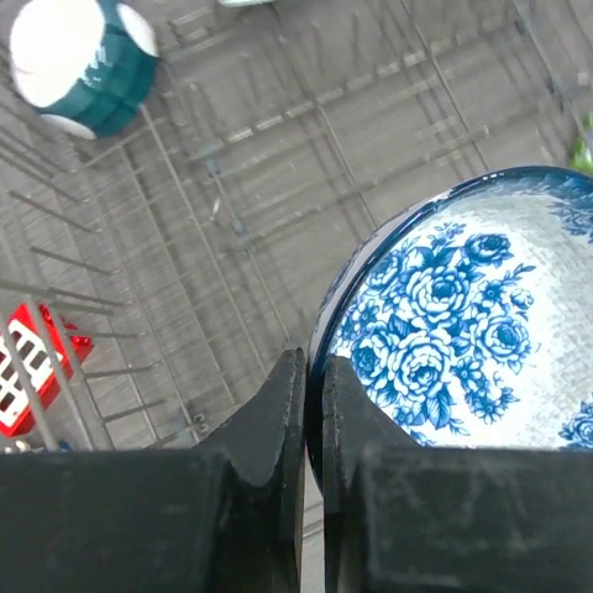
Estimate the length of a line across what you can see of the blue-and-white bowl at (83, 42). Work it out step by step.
True size ≈ 10.2 cm
Opposite edges: (12, 69), (155, 69)
Size in pixels = 155 - 12 = 143 px
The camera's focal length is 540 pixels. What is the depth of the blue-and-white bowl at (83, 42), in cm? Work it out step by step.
Depth = focal length * true size / size in pixels = 540 * 10.2 / 143 = 38.5 cm
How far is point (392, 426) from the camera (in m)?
0.09
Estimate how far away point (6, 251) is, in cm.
48.5
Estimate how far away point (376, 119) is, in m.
0.50
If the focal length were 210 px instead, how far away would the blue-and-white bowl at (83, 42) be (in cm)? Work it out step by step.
Depth = focal length * true size / size in pixels = 210 * 10.2 / 143 = 15.0 cm
